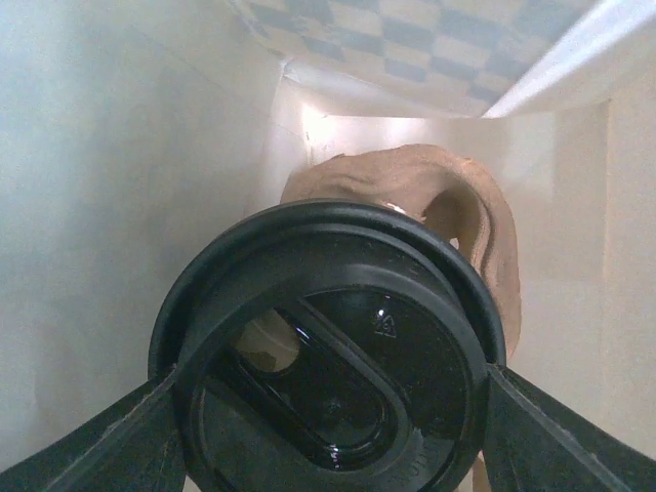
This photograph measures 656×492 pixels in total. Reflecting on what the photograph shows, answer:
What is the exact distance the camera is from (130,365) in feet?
0.54

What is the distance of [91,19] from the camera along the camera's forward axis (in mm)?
151

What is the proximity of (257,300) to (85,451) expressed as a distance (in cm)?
3.8

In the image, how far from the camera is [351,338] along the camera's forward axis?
0.308 ft

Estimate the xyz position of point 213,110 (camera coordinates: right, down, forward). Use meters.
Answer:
(-0.051, -0.063, 0.185)

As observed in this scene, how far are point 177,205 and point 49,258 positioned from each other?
0.172ft

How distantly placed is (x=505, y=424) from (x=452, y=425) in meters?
0.01

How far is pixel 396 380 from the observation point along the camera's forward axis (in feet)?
0.31

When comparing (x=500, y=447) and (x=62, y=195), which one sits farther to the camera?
(x=62, y=195)

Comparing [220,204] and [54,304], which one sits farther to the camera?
[220,204]

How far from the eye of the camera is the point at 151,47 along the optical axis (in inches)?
6.54

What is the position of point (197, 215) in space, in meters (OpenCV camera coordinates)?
(-0.057, -0.014, 0.182)

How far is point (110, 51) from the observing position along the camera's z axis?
0.16 metres

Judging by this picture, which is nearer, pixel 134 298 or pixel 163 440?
pixel 163 440

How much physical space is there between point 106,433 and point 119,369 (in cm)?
11.0

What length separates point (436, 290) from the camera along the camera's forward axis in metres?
0.09

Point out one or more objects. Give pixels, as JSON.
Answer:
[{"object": "brown pulp cup tray", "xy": [466, 220]}]

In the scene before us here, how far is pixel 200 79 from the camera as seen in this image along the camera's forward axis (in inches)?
7.09
